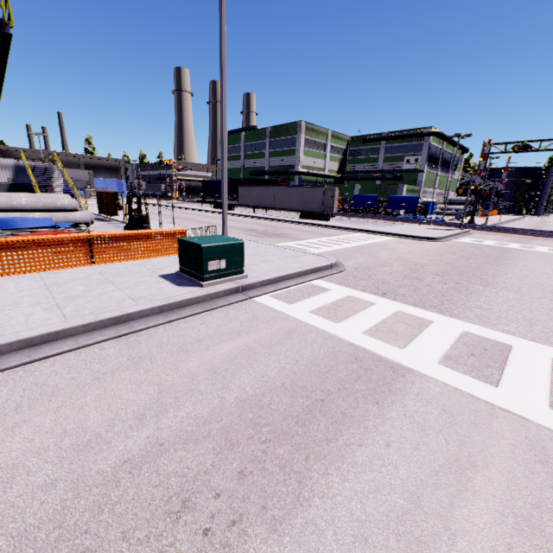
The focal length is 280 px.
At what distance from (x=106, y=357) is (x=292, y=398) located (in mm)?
3083

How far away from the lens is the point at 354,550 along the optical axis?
85.0 inches

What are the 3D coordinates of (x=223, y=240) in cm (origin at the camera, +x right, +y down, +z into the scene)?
(-146, -98, 759)

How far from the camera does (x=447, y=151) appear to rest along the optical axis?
56938mm

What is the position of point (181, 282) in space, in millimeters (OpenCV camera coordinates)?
(-2548, 174, 7445)

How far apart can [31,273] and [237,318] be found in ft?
20.5

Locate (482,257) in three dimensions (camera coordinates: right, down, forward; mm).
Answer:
(10522, -948, 14117)

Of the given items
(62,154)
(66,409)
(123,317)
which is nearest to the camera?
(66,409)

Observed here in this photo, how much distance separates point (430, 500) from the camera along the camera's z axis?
2.54 metres

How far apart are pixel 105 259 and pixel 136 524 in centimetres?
842

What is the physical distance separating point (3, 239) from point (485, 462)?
10.6 metres

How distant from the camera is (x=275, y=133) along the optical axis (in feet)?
173

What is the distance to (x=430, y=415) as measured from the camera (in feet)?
11.7

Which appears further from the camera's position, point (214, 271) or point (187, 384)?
point (214, 271)

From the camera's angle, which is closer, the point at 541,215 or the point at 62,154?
the point at 62,154

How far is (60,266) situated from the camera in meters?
8.16

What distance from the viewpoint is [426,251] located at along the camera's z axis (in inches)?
596

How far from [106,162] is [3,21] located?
8300cm

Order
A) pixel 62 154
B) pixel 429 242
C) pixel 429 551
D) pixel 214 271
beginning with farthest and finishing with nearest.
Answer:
pixel 62 154 → pixel 429 242 → pixel 214 271 → pixel 429 551

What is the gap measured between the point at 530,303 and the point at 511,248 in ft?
42.2

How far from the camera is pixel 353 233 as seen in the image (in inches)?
851

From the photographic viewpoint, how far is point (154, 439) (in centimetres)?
305

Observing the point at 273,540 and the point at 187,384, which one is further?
the point at 187,384
